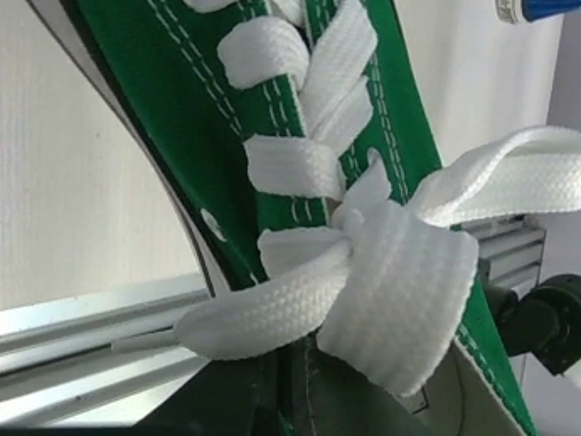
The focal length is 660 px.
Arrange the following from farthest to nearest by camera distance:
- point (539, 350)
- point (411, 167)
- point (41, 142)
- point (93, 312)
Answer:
1. point (539, 350)
2. point (93, 312)
3. point (41, 142)
4. point (411, 167)

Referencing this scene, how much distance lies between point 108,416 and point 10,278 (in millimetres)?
97

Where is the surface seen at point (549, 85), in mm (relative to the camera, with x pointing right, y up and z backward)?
(310, 159, -791)

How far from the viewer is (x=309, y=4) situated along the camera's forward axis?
117mm

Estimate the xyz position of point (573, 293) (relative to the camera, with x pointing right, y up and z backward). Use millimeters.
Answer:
(236, -63, -550)

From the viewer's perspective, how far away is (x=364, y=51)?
0.12 metres

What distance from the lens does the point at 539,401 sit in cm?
88.2

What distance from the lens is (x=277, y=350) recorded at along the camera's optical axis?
105mm

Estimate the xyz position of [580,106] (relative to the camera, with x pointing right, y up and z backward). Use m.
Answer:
(0.367, 0.141, -0.837)

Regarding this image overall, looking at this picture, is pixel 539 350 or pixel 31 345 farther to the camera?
pixel 539 350

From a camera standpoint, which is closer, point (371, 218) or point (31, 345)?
point (371, 218)

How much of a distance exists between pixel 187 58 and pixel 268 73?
0.01 metres

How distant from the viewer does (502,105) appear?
0.68 m

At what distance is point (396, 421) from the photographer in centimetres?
7.7

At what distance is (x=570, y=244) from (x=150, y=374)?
0.68 metres

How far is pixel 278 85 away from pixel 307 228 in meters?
0.02

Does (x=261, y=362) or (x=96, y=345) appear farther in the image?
(x=96, y=345)

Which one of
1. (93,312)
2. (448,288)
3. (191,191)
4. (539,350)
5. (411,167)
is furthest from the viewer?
(539,350)

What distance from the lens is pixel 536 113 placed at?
30.38 inches

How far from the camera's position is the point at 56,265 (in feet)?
0.96

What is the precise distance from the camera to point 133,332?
33.8 centimetres
